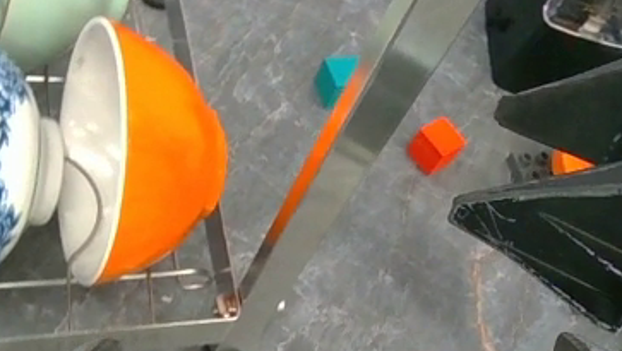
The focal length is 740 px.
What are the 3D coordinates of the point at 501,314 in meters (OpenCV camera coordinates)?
(0.124, 0.091, 0.472)

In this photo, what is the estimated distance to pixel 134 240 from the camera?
303 mm

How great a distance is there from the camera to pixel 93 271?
316 millimetres

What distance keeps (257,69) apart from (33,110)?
232mm

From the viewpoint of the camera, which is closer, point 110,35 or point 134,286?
point 110,35

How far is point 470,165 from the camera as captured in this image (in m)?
0.54

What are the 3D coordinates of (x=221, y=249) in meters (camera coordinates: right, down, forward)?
(-0.043, 0.036, 0.359)

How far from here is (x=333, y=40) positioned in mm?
561

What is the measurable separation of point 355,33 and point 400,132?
9.2cm

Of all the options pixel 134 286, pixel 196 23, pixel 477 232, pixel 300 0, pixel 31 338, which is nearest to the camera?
pixel 477 232

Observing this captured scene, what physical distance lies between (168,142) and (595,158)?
0.20m

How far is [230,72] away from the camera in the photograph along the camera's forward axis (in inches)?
20.18

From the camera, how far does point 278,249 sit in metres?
0.30

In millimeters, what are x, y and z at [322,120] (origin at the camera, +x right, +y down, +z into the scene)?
(9, -36, 515)

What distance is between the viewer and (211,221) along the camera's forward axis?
372mm

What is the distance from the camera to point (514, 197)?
28.4 cm

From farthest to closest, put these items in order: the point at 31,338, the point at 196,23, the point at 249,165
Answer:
1. the point at 196,23
2. the point at 249,165
3. the point at 31,338

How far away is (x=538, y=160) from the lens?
0.55 metres

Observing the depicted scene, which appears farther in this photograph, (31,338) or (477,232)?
(31,338)

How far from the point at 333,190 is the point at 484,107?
336 mm

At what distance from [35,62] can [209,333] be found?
158 millimetres

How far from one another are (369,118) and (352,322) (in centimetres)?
22.6
